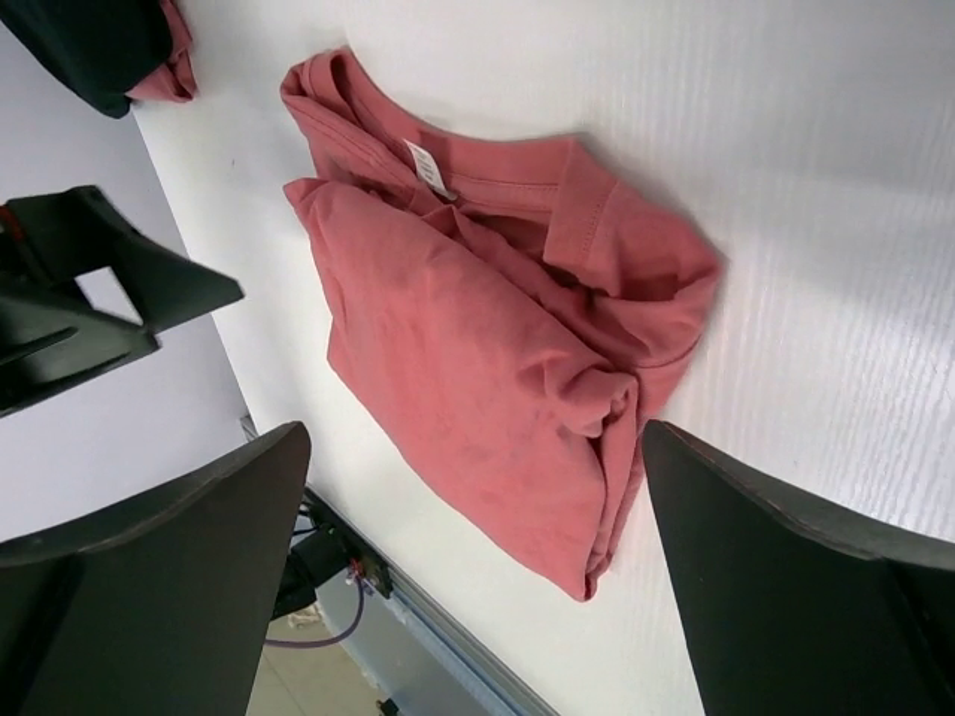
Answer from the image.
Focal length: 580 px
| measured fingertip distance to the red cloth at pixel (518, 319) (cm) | 9.3 |
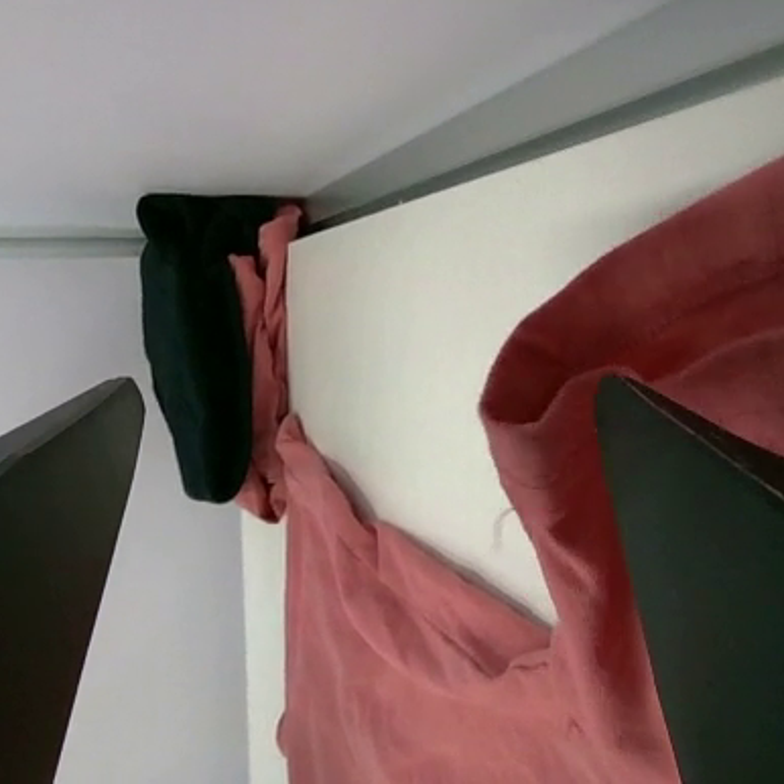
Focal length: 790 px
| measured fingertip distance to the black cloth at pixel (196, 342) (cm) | 40.6 |
